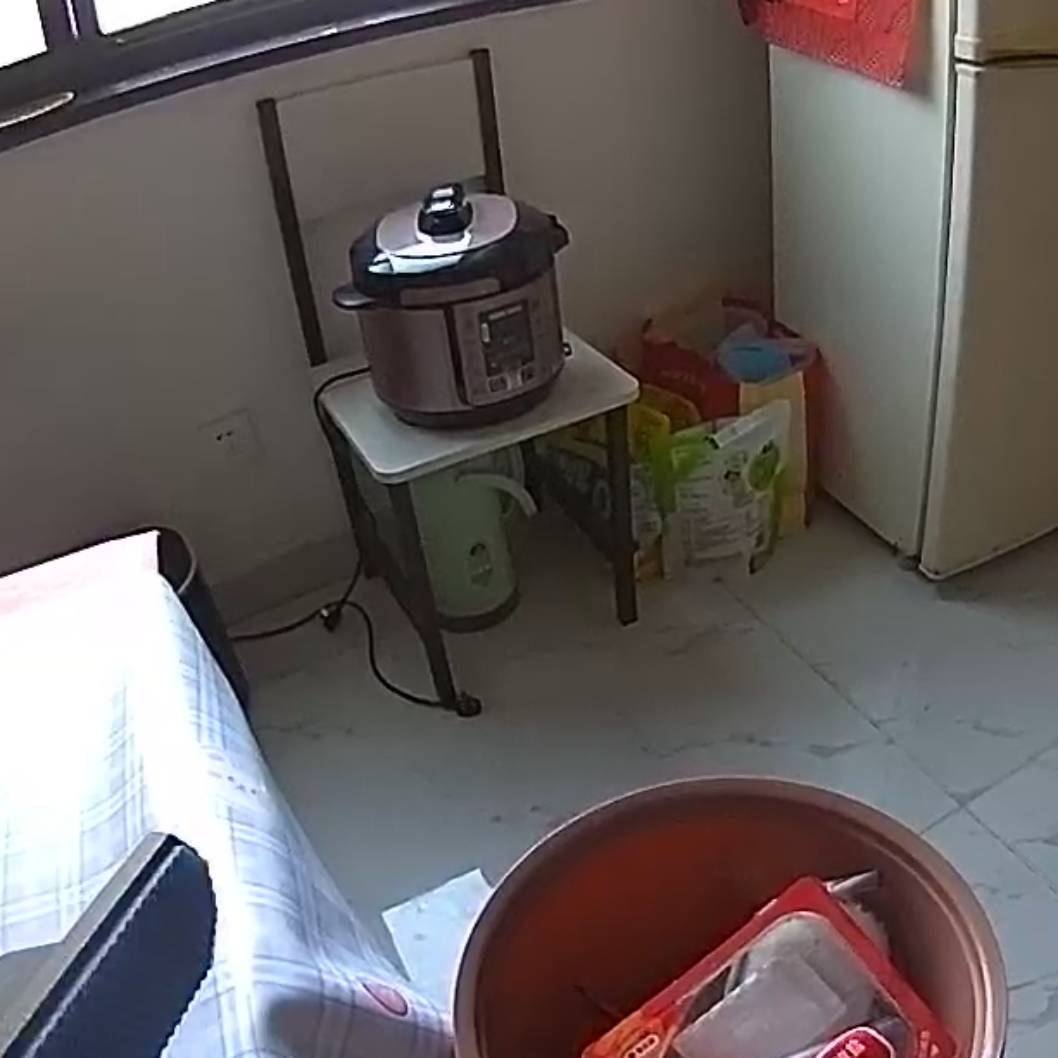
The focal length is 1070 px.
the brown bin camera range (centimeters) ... 55.9
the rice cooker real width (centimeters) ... 28.6
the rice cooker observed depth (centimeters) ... 124.3
